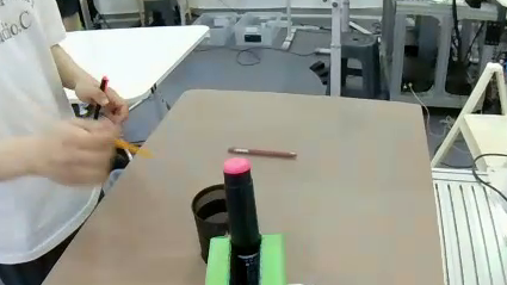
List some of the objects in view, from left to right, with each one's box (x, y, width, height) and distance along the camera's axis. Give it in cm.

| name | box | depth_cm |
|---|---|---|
| white table | [61, 26, 148, 91] | 133.5 |
| black pen holder cup | [192, 185, 37, 77] | 64.6 |
| clear plastic storage bin | [193, 13, 47, 34] | 395.9 |
| clear plastic storage bin | [235, 13, 52, 34] | 379.4 |
| black stool | [341, 33, 48, 66] | 258.4 |

